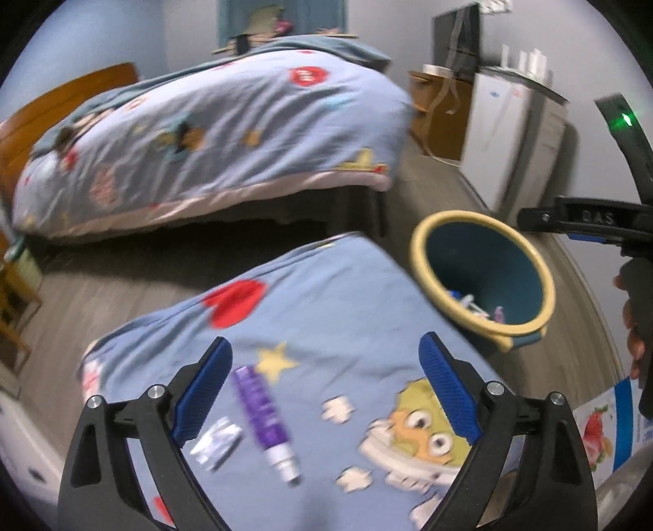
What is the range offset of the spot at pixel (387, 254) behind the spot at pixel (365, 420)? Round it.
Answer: About 0.50 meters.
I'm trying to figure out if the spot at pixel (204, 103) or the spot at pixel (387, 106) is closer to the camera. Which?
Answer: The spot at pixel (387, 106).
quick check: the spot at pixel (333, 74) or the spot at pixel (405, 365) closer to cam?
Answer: The spot at pixel (405, 365).
